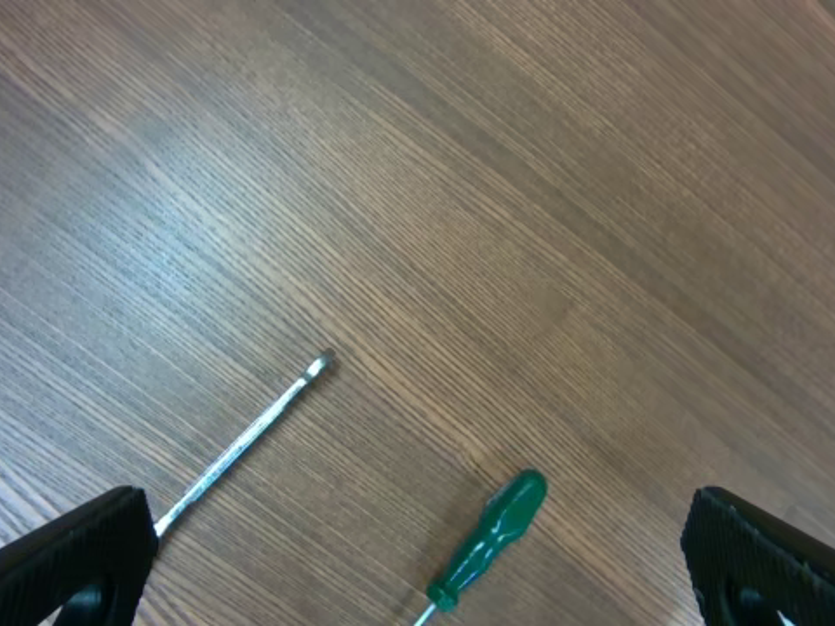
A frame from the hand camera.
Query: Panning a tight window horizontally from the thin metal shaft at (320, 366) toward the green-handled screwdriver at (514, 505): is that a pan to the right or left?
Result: Right
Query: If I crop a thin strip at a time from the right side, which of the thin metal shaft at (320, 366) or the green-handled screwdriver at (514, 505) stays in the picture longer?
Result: The thin metal shaft
